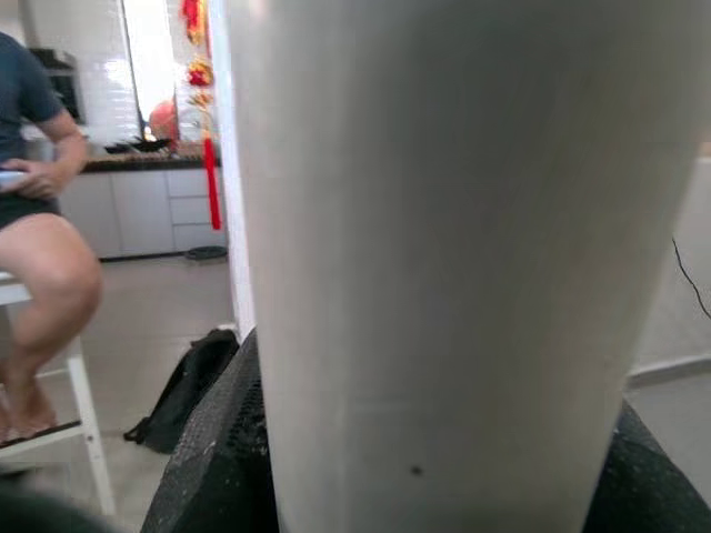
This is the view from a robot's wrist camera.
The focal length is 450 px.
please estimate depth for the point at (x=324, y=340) 6.2 cm
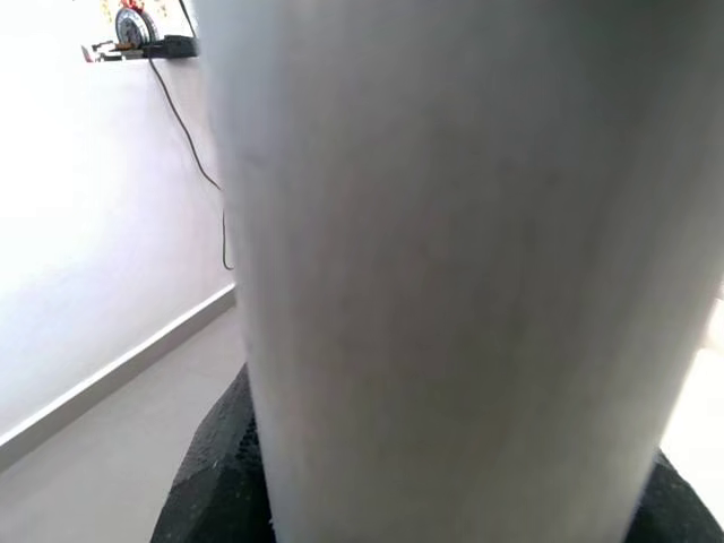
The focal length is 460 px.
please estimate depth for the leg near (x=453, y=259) 5.9 cm
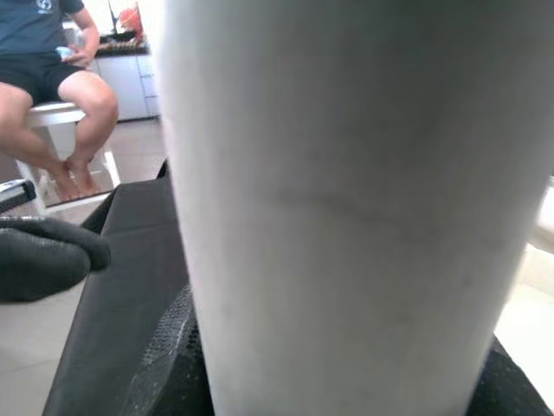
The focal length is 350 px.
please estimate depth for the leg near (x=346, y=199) 5.2 cm
